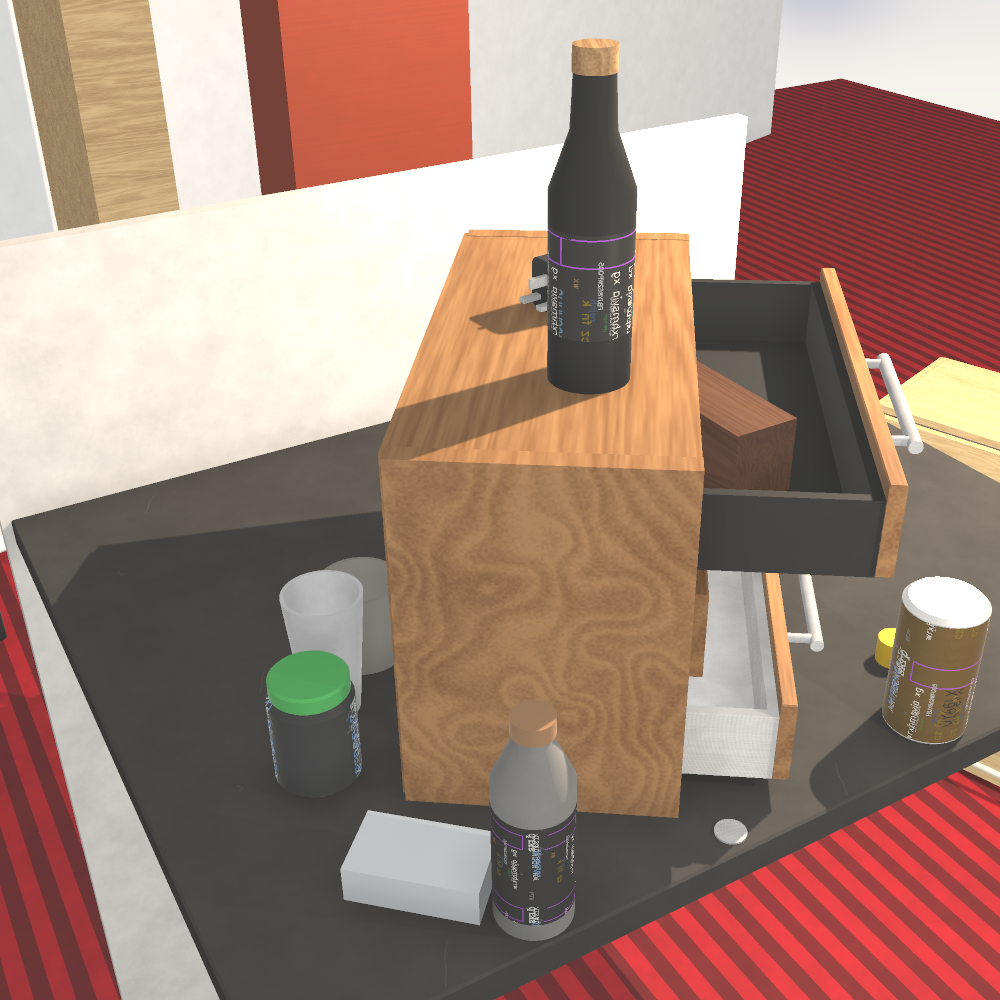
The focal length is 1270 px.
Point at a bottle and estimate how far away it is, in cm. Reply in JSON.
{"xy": [591, 234], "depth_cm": 83.2}
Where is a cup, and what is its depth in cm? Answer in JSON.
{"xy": [329, 628], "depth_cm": 98.6}
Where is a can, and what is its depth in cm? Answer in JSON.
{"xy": [935, 659], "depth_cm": 96.4}
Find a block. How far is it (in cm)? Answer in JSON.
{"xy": [419, 867], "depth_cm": 86.8}
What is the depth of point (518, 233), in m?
1.188
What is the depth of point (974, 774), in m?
2.172
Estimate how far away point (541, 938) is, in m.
0.850
